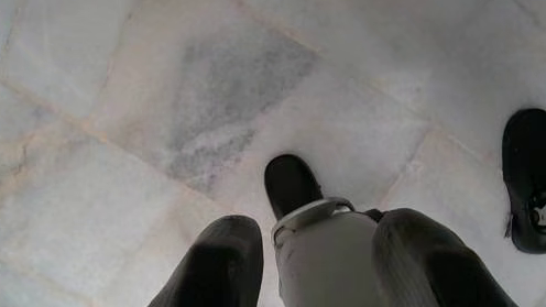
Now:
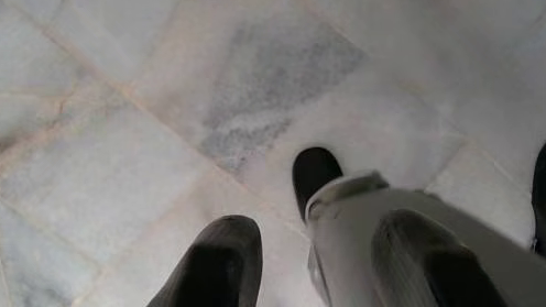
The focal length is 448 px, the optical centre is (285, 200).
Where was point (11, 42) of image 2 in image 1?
out of view
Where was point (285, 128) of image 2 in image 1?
[249, 139]
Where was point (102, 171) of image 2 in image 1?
[76, 207]
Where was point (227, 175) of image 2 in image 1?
[199, 194]
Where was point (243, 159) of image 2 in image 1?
[213, 176]
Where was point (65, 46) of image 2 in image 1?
[18, 89]
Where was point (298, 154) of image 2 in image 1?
[267, 164]
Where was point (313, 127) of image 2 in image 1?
[277, 134]
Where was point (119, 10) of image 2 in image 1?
[65, 45]
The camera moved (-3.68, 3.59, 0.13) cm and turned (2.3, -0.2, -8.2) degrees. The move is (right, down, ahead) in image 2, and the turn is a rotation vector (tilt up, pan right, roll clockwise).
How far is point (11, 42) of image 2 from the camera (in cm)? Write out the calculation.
Same point in image 1: out of view, so can't triangulate
Depth ~ 64.6 cm
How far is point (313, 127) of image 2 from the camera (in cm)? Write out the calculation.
Same point in image 1: (277, 134)
Lens distortion: small
Without the rotation = (277, 134) rotated by (-2.3, 0.2, 8.2) degrees = (287, 152)
Disparity in x = 287 - 313 = -26 px
Pixels from centre = 287 - 285 = 2 px
Depth = (focal length * move right - pixels from centre * move ahead) / disparity = (448 * (-3.68) - 2 * 0.13) / (-26) = (-1648.64 - 0.26) / (-26) = -1648.9 / (-26) = 63.4 cm
